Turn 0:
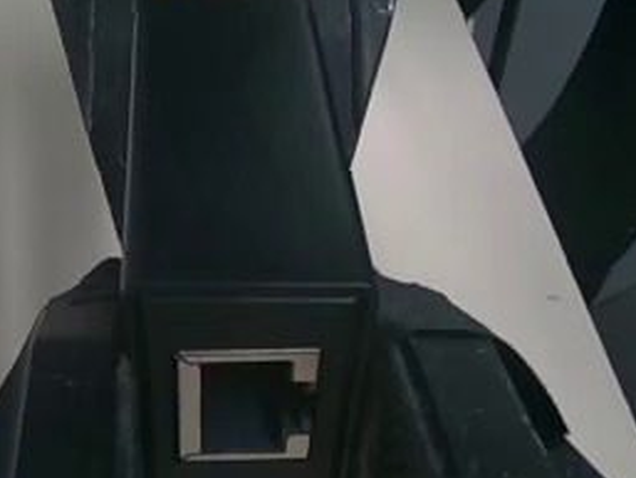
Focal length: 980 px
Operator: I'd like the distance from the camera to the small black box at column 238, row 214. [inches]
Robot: 3.3 in
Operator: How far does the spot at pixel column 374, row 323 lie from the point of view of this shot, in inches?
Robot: 3.1 in
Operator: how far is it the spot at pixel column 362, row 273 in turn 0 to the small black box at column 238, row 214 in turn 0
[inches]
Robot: 0.5 in
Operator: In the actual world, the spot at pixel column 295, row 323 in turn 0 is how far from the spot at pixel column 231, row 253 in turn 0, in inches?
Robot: 0.3 in
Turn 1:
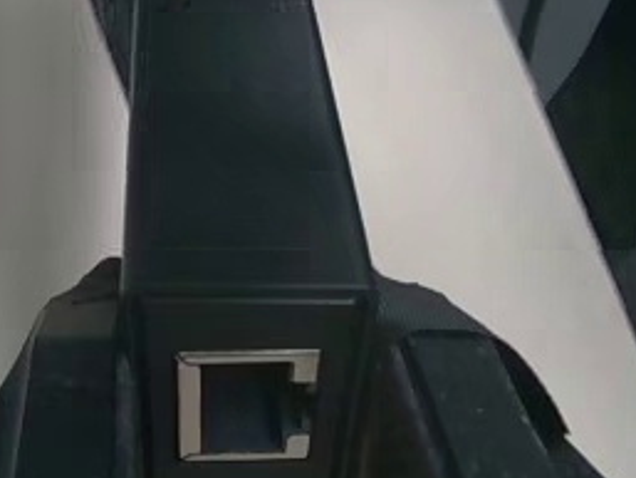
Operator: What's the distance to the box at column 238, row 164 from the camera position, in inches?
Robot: 3.4 in
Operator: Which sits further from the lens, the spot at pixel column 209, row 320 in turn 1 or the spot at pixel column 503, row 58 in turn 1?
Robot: The spot at pixel column 503, row 58 in turn 1
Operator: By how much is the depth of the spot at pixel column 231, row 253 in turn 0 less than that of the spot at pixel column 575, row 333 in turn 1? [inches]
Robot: 8.2 in
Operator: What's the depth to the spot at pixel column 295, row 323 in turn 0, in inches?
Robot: 3.1 in
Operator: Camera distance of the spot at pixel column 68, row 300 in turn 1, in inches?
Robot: 3.3 in
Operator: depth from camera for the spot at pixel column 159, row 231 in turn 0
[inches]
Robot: 3.2 in
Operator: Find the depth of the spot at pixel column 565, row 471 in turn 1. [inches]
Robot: 2.7 in
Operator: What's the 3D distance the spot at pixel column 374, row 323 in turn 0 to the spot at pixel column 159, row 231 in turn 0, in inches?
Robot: 0.8 in
